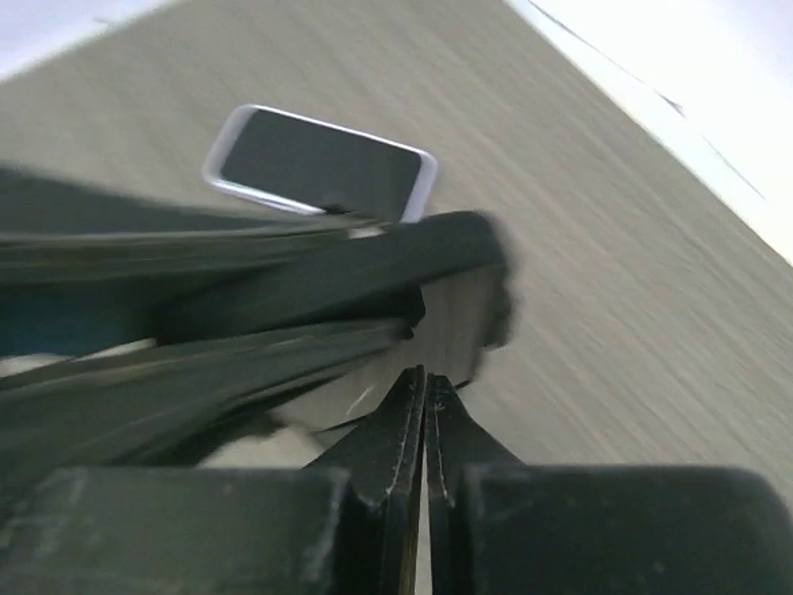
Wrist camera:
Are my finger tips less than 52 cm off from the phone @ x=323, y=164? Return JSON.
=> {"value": true}
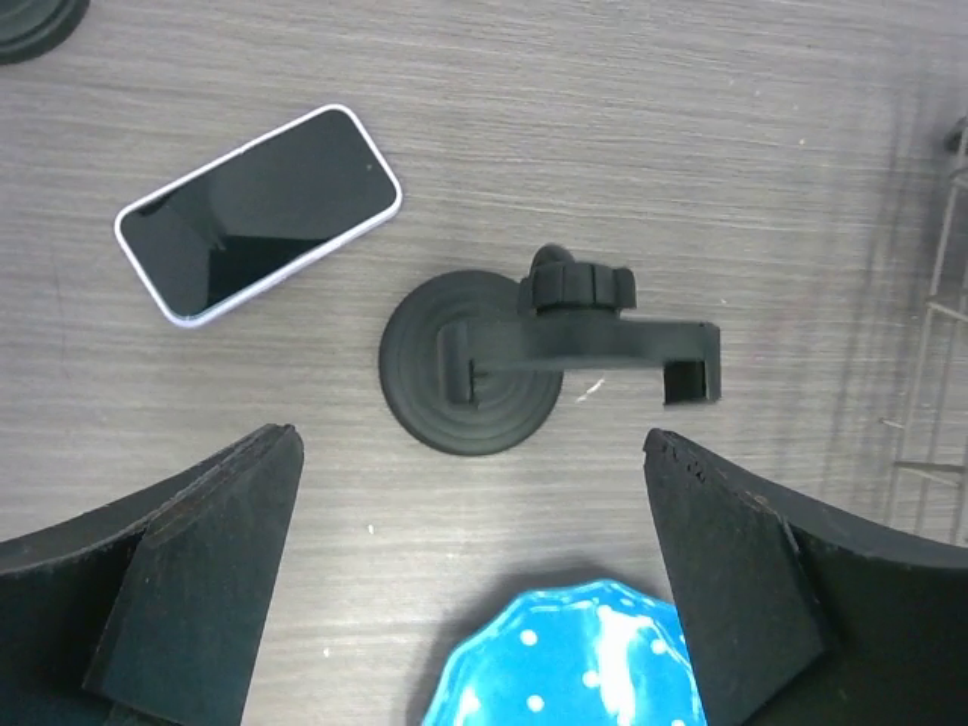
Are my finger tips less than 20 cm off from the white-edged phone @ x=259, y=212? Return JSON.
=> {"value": false}
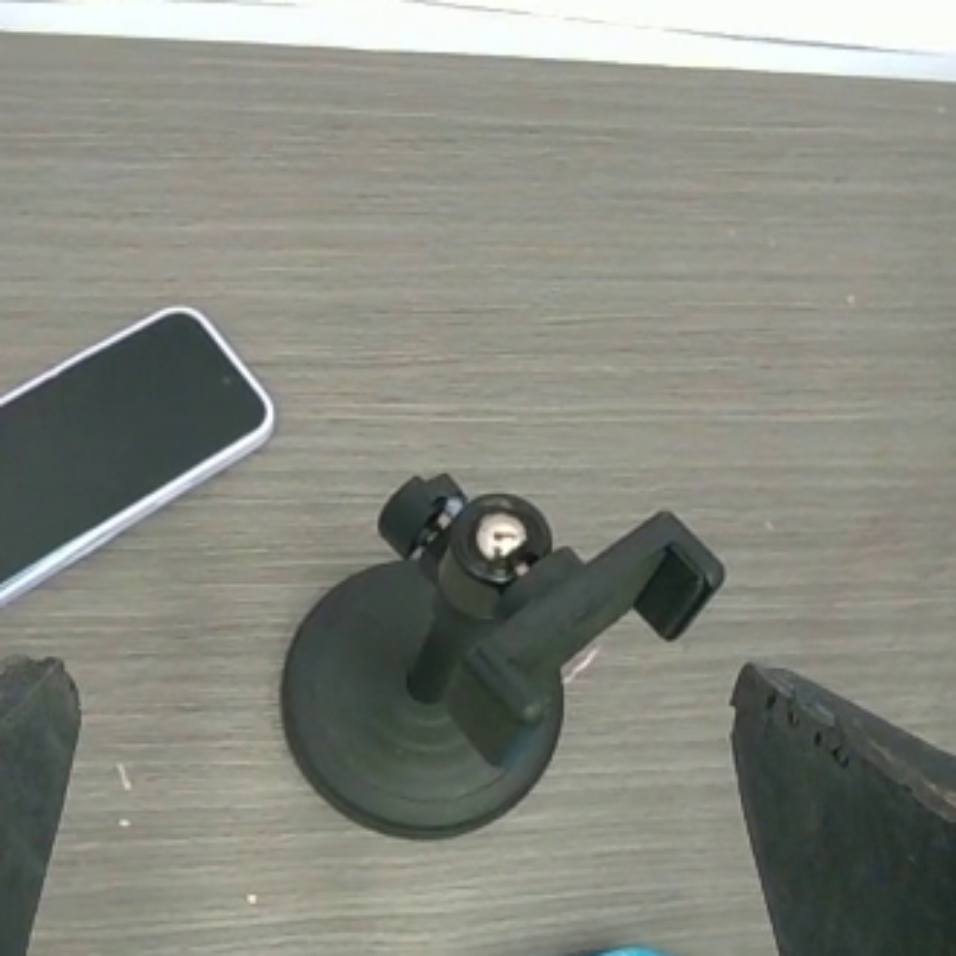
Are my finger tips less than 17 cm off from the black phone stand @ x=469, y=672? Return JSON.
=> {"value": true}
